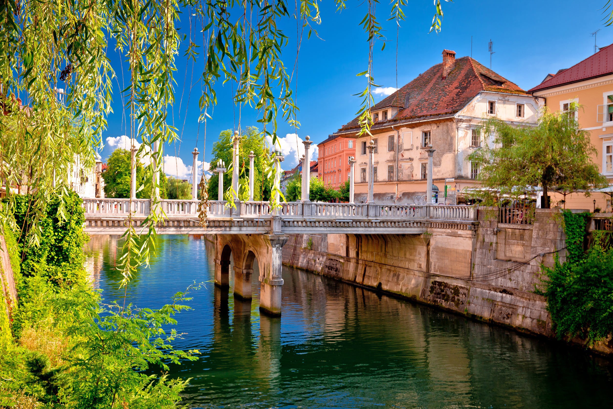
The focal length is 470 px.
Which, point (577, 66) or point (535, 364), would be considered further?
point (577, 66)

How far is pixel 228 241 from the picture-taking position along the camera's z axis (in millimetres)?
29938

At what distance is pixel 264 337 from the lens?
68.2 feet

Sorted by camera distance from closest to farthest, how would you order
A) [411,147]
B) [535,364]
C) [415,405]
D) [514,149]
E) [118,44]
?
1. [118,44]
2. [415,405]
3. [535,364]
4. [514,149]
5. [411,147]

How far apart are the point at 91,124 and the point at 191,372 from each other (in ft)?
43.5

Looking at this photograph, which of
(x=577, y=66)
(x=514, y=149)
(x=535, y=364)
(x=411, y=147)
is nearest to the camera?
(x=535, y=364)

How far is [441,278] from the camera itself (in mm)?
26594

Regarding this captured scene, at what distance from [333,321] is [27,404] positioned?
18.1 m

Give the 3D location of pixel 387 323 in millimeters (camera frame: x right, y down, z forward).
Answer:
(4057, 5961, 23422)

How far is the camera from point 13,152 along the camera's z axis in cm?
642

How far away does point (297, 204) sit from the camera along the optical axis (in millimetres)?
24484

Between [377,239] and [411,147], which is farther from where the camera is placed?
[411,147]

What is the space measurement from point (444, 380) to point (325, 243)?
22.9 m

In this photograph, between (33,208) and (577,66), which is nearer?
(33,208)

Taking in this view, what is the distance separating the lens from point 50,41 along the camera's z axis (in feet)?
17.5

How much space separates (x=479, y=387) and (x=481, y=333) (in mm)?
6124

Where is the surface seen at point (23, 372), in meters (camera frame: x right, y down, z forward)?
(-4.40, 2.62, 7.30)

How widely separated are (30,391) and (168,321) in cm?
233

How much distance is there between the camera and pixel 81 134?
6406 millimetres

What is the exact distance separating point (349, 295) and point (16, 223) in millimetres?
24589

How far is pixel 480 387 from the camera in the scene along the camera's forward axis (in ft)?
50.9

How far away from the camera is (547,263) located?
2002cm

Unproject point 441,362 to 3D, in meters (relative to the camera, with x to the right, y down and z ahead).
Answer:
(5.25, 6.12, 18.22)
